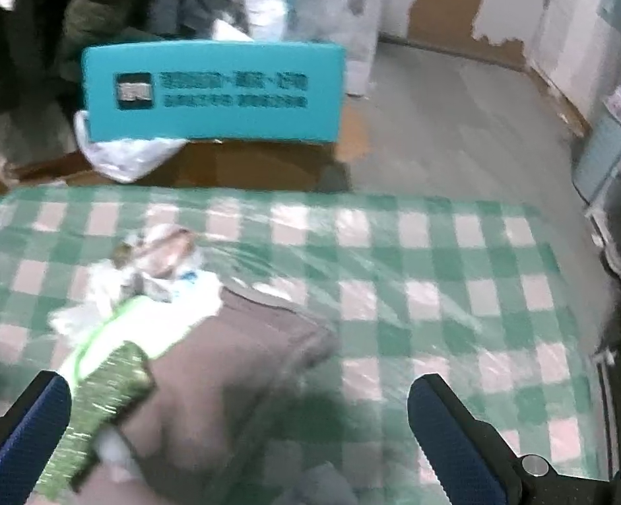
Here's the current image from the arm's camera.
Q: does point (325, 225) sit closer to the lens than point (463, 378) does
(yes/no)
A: no
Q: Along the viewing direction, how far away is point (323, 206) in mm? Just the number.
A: 382
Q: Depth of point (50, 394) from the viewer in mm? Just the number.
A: 81
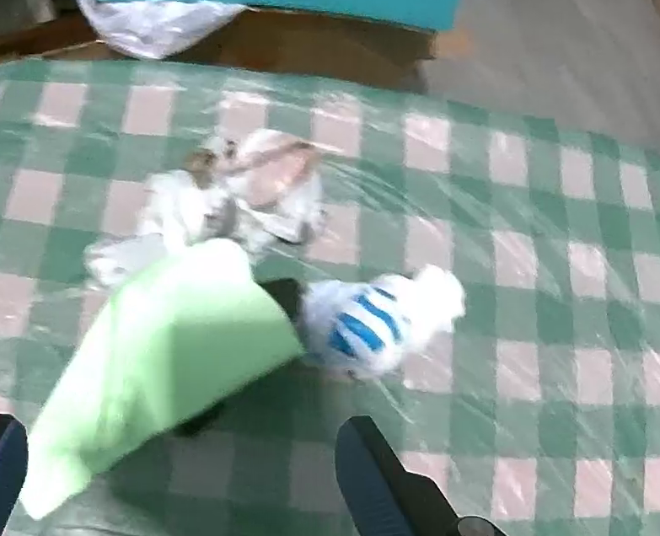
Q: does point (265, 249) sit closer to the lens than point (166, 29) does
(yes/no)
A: yes
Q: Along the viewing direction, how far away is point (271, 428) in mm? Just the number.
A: 258
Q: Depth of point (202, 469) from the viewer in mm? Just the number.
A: 241
